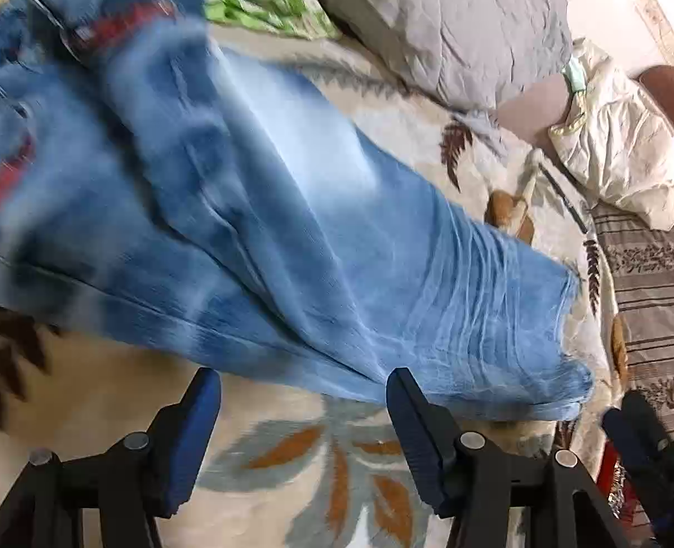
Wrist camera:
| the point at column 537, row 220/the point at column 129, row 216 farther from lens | The point at column 537, row 220. |
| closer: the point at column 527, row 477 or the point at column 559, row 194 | The point at column 527, row 477. |
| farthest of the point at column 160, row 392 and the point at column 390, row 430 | The point at column 390, row 430. |
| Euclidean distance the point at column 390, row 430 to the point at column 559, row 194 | 21 inches. |
